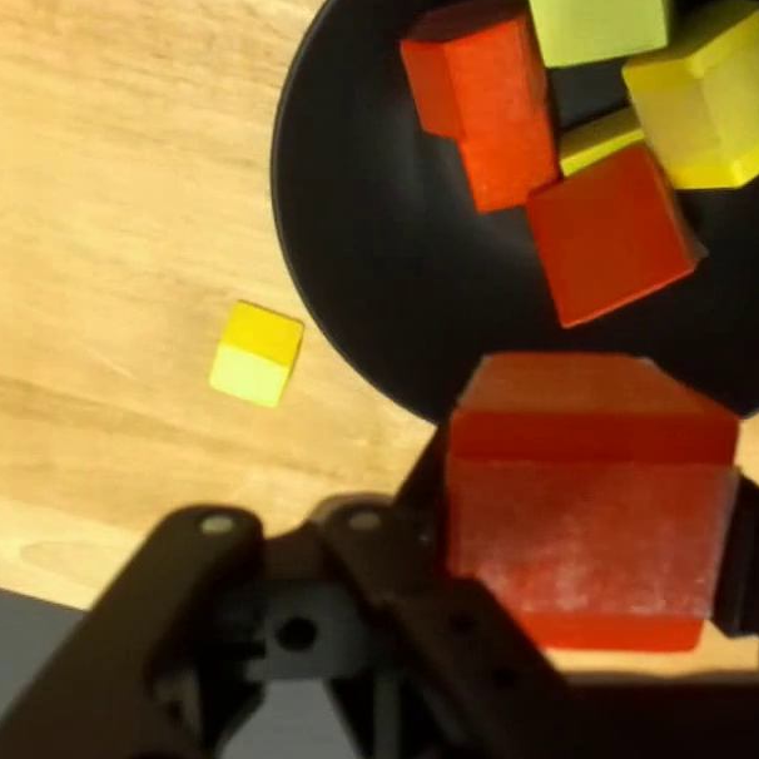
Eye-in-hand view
If the red block @ x=613, y=237 were picked up and set down at the black bowl @ x=418, y=278, which way would it have moved across the image: left or right?
A: right
B: left
B
In terms of width, is the red block @ x=613, y=237 smaller than 7.5 cm?
A: Yes
B: No
A
